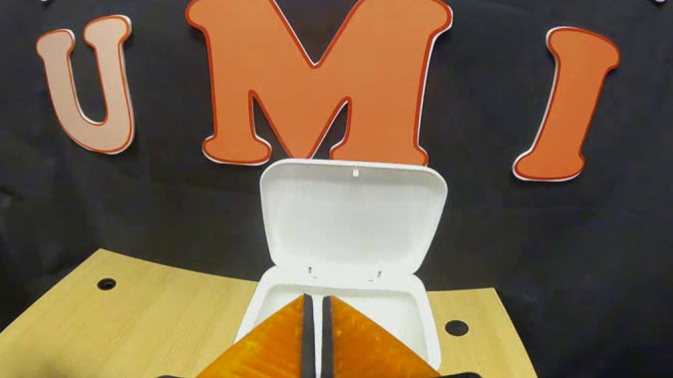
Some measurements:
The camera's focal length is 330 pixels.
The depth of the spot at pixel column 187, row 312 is 23.4 inches.
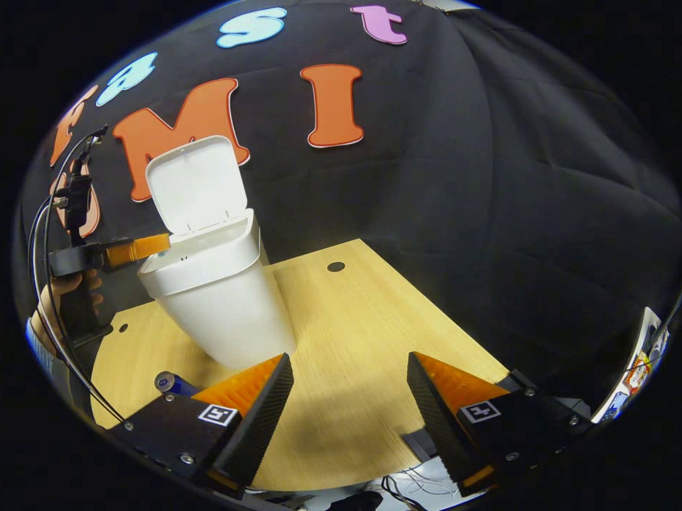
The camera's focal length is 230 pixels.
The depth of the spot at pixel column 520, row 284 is 20.9 inches.
